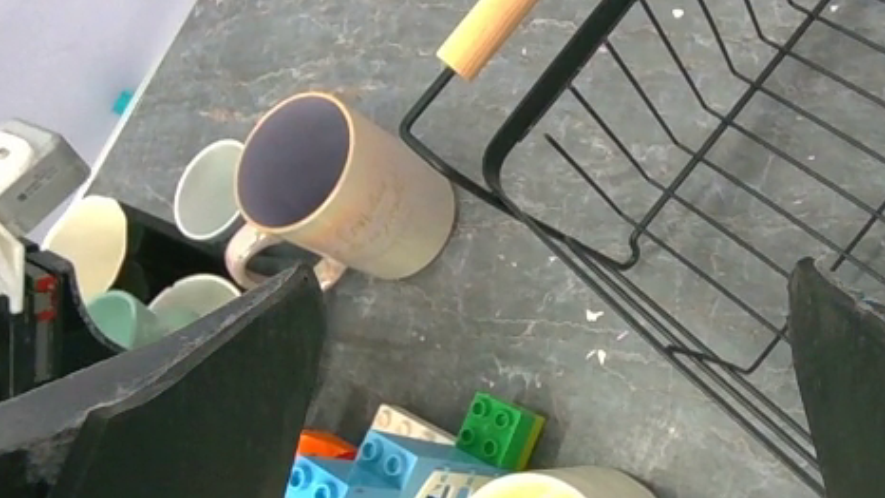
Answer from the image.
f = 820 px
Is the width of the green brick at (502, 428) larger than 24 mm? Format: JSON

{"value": true}

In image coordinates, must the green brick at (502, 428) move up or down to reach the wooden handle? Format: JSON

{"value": "up"}

